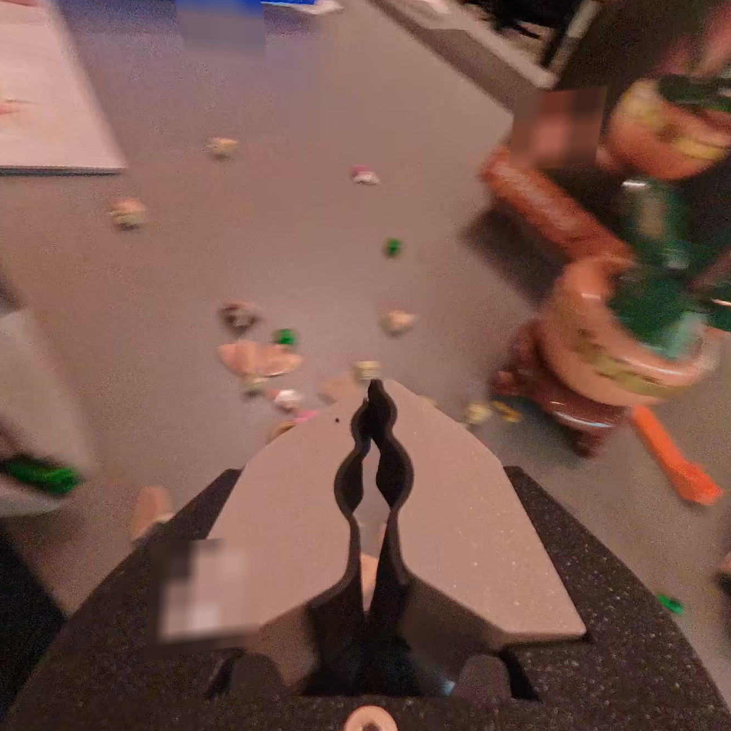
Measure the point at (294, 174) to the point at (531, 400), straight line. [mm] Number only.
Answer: 219
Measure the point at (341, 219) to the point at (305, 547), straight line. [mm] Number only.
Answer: 268
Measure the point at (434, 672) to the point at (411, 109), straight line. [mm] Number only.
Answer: 459
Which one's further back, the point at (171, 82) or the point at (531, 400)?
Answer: point at (171, 82)
